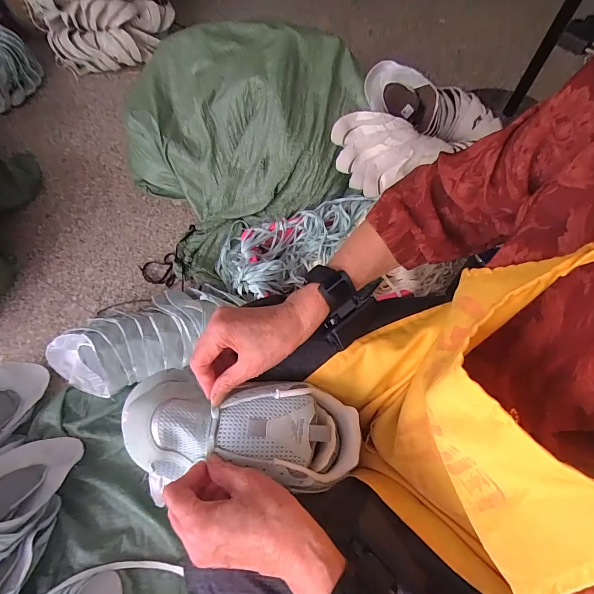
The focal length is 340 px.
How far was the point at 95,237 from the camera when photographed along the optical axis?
1035 mm

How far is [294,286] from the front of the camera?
2.782 ft

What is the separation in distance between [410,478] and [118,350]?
1.971 feet

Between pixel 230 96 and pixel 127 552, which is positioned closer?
pixel 127 552

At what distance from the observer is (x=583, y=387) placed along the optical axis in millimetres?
199

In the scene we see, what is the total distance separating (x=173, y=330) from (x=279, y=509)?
1.763ft

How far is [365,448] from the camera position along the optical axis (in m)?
0.40

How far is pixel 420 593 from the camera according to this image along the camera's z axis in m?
0.26

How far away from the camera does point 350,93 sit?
30.13 inches

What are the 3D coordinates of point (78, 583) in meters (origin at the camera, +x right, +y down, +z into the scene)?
(-0.388, 0.508, 0.597)

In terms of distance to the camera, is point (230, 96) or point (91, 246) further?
point (91, 246)

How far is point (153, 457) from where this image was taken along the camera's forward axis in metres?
0.34

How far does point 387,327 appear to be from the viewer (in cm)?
40.0

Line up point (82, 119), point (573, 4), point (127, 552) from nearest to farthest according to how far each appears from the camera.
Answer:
point (127, 552) < point (573, 4) < point (82, 119)

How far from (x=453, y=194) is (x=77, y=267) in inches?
40.17

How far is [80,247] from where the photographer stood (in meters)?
1.01

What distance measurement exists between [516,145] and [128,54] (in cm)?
162.8

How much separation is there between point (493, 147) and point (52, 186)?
1.32 metres

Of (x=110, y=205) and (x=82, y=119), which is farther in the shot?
(x=82, y=119)

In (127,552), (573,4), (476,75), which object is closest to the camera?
(127,552)

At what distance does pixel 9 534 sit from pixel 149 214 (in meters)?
0.82

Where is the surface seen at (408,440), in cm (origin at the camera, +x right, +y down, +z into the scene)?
(11.3, 14.6, 34.4)

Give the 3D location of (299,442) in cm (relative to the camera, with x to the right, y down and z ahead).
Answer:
(0.3, 14.8, 34.2)
